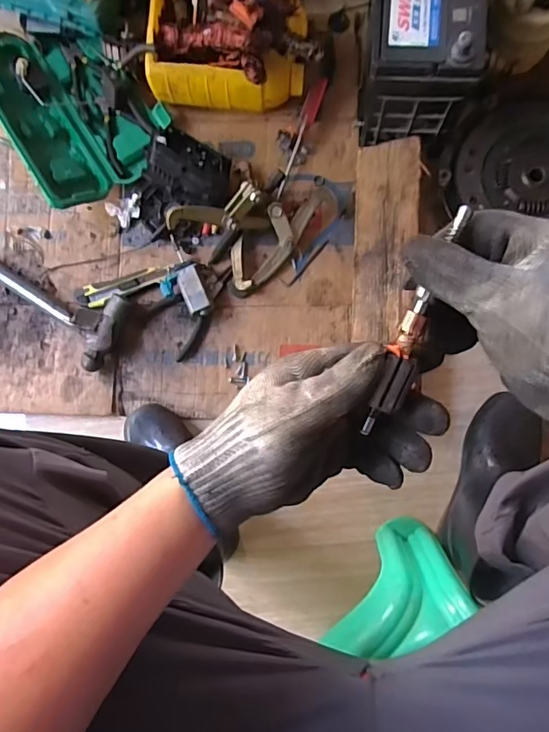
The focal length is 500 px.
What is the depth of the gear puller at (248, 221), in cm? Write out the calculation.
Edge pixels: (322, 194), (231, 289)
True size ≈ 18.5 cm
Apparent size = √((322 - 231)² + (289 - 194)²) = 132 px
Depth = focal length · true size / apparent size = 500 · 18.5 / 132 = 70.1 cm
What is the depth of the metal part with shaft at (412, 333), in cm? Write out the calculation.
Edge pixels: (458, 209), (388, 414)
True size ≈ 12.2 cm
Apparent size = √((458 - 388)² + (414 - 209)²) = 217 px
Depth = focal length · true size / apparent size = 500 · 12.2 / 217 = 28.1 cm
